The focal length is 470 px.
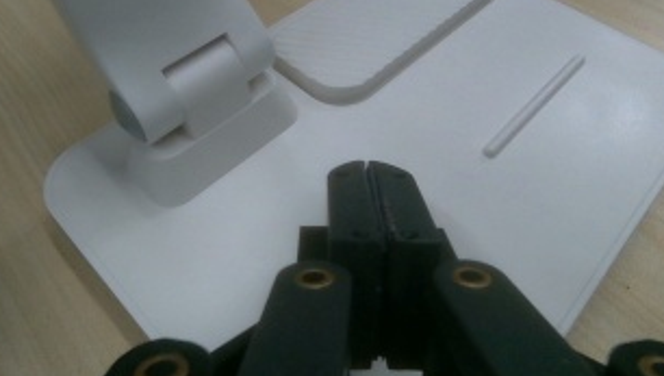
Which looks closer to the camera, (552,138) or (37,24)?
(552,138)

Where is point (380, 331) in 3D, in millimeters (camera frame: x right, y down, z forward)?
(8, 24, 79)

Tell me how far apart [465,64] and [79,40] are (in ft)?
0.353

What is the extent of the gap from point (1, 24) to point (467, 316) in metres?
0.216

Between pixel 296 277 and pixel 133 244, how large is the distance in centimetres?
5.8

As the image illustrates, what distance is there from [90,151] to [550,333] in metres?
0.116

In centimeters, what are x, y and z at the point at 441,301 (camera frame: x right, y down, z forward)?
(1.5, 1.5, 6.6)

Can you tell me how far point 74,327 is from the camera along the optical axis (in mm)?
116

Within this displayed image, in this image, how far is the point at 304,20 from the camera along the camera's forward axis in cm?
15.3

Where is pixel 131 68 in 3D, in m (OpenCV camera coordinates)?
(-0.041, -0.025, 0.095)

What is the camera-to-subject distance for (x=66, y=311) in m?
0.119

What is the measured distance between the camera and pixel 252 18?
10.9cm

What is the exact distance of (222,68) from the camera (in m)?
0.106

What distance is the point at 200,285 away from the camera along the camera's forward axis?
106mm

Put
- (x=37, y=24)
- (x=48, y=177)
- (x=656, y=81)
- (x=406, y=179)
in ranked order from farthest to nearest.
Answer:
(x=37, y=24), (x=656, y=81), (x=48, y=177), (x=406, y=179)

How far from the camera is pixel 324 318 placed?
6.2 centimetres

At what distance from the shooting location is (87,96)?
0.164 m

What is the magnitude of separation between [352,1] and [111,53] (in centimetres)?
9.2

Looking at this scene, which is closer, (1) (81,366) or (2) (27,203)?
(1) (81,366)

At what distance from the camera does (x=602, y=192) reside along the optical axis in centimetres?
12.3

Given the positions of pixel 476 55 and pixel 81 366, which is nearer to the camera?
pixel 81 366

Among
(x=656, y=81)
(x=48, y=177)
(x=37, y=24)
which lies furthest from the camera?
(x=37, y=24)

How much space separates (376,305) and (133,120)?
0.063m
